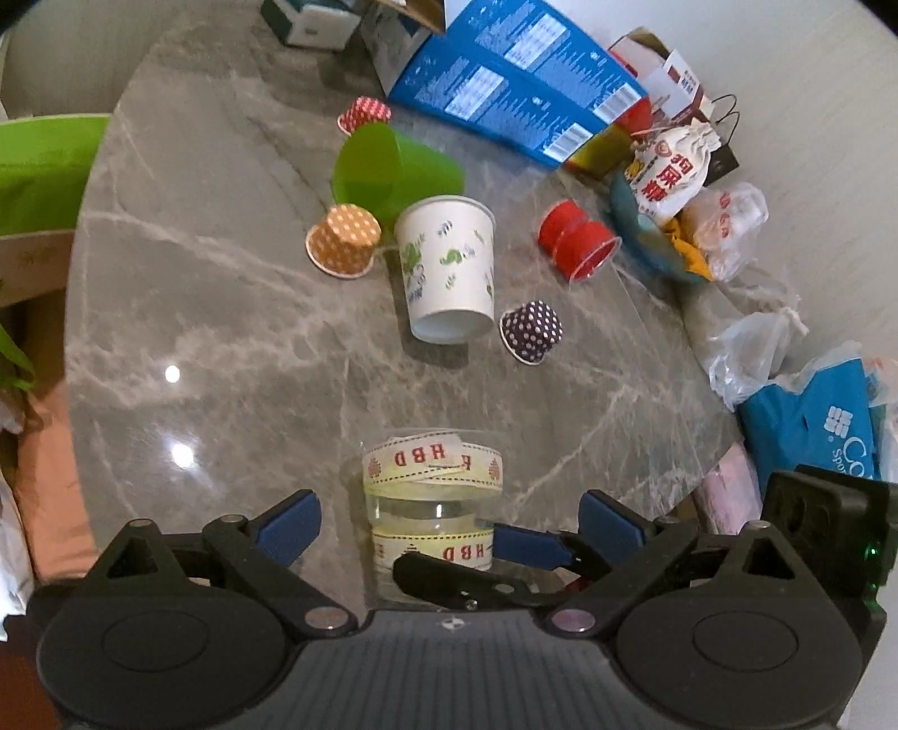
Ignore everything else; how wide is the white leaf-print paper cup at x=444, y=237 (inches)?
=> 2.3 inches
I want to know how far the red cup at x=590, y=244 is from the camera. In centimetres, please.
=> 37.8 centimetres
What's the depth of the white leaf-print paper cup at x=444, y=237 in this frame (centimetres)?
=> 24.8 centimetres
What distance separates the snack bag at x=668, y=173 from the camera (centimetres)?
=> 48.9 centimetres
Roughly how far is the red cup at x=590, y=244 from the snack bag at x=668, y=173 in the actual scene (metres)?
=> 0.277 metres
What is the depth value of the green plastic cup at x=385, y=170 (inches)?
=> 9.8 inches
